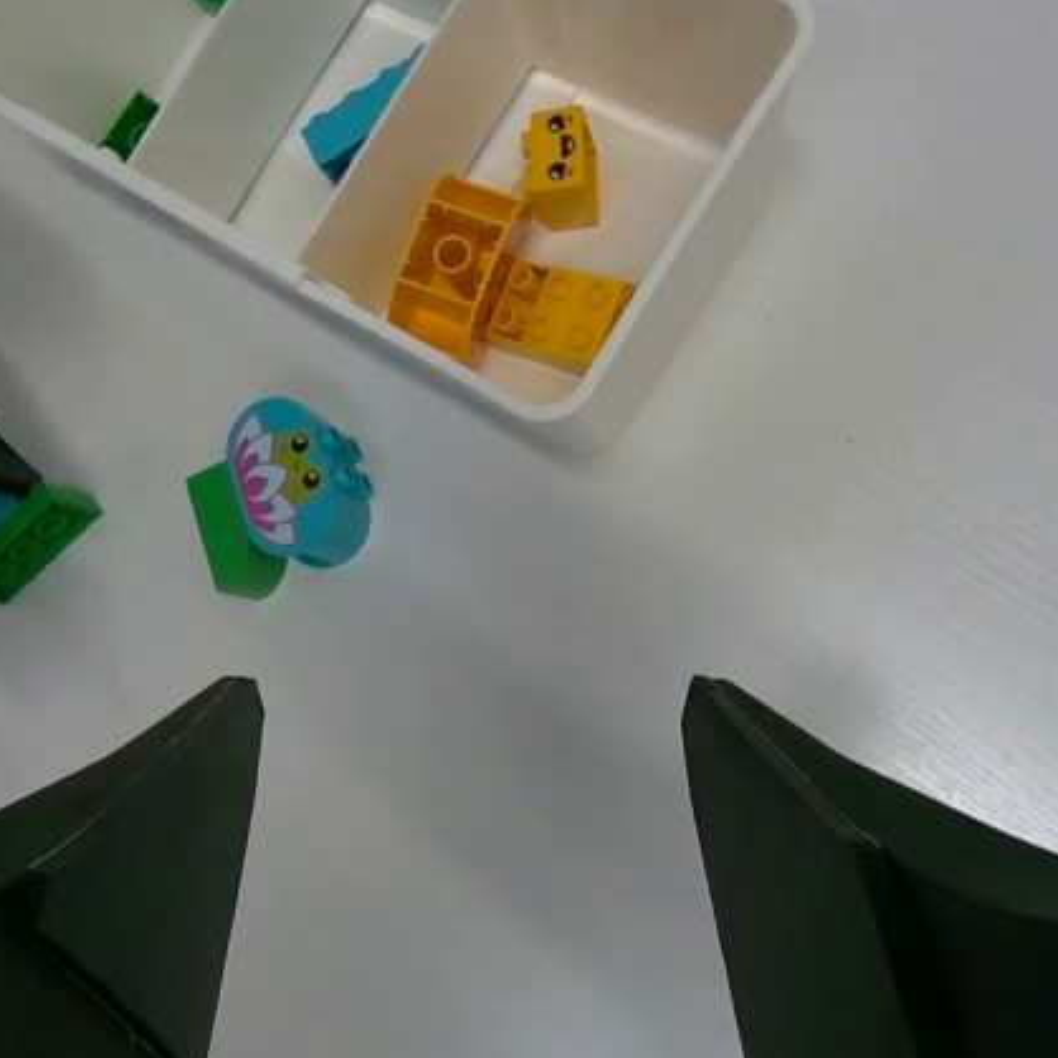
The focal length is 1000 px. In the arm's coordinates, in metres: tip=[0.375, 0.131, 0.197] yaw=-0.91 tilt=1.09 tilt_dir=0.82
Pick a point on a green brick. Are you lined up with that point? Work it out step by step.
Green brick: at (229, 553)
Spot straight below the gripper: (658, 735)
Gap right in the image ≈ -0.153 m
Gap up in the image ≈ 0.069 m
Image right, in the arm's axes = (cos(yaw), sin(yaw)) = (cos(-0.91), sin(-0.91)) = (0.614, -0.790)
Image up, in the arm's axes = (-sin(yaw), cos(yaw)) = (0.790, 0.614)
Move = gap right × image right + gap up × image up = -0.153 × (0.614, -0.790) + 0.069 × (0.790, 0.614) = (-0.039, 0.163) m
Goal = tip + move = (0.375, 0.131) + (-0.039, 0.163) = (0.336, 0.294) m
Distance to move = √((-0.039)² + 0.163²) = 0.168 m
Lined up (within 0.02 m)? 0.168 ≥ 0.02, so no
